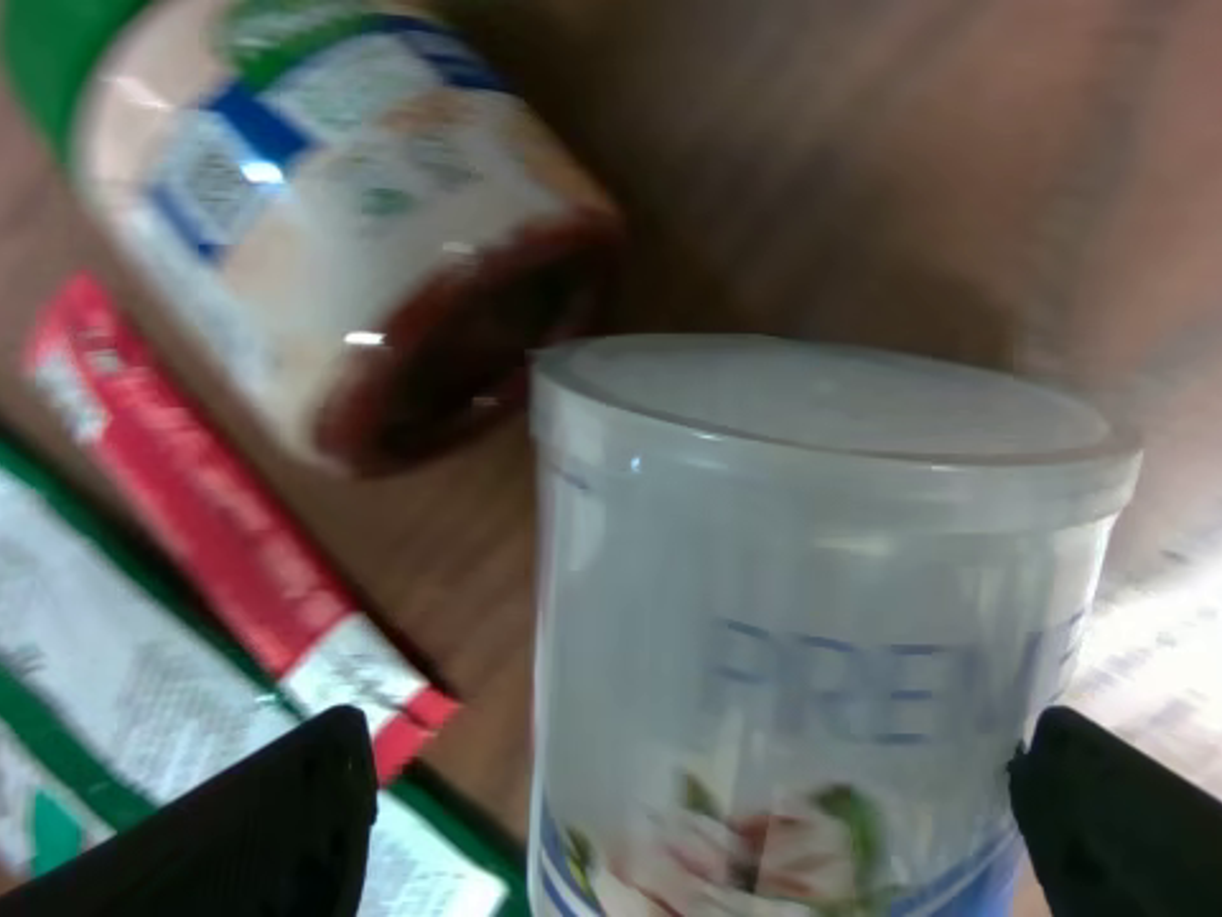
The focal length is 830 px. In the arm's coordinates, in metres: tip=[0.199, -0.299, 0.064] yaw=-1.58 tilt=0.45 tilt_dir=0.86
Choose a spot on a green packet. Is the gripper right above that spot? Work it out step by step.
Green packet: pixel (67, 699)
Where the gripper would land: (817, 577)
Offset right in the image: about -0.210 m
Offset up in the image: about -0.060 m
Image right, in the arm's axes = (cos(yaw), sin(yaw)) = (cos(-1.58), sin(-1.58)) = (-0.009, -1.000)
Image up, in the arm's axes = (-sin(yaw), cos(yaw)) = (1.000, -0.009)
Move = offset right * image right + offset up * image up = -0.210 * (-0.009, -1.000) + (-0.060) * (1.000, -0.009) = (-0.058, 0.211) m
Target = tip + move = (0.199, -0.299) + (-0.058, 0.211) = (0.141, -0.088) m
Length of the move = sqrt((-0.058)^2 + 0.211^2) = 0.219 m
Lined up (within 0.02 m)? 0.219 >= 0.02, so no
